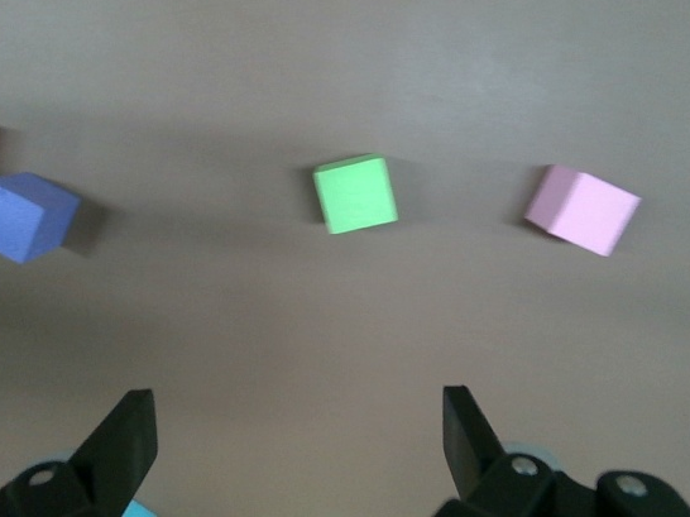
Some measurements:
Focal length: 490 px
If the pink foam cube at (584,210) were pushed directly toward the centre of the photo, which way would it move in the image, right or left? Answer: left
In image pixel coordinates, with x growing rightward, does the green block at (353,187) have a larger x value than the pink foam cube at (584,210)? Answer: no
